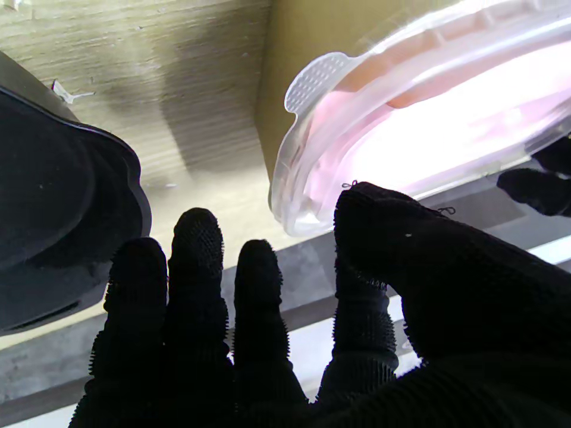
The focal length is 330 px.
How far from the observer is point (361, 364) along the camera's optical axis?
4.53 inches

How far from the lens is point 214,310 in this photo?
110 mm

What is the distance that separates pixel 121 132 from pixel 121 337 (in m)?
0.08

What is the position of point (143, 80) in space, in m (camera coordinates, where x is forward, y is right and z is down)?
(0.112, -0.049, -0.046)

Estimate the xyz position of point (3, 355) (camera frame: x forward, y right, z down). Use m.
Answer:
(0.346, -0.309, 0.155)

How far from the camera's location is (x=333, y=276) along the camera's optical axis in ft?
1.30

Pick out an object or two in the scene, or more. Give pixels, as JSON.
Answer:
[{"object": "container", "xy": [446, 113]}]

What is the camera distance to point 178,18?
97mm

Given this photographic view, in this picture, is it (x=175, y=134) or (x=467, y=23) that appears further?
(x=175, y=134)

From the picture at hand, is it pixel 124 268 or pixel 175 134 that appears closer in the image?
pixel 124 268

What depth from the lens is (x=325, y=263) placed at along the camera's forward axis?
403 millimetres

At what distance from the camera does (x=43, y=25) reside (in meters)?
0.08

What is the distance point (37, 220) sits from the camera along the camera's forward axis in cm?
15.6

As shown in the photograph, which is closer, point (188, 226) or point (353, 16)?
point (353, 16)

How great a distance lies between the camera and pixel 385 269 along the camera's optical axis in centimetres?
7.6

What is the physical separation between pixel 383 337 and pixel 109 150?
0.374 feet

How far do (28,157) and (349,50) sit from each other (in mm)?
119

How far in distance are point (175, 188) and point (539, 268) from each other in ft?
0.55
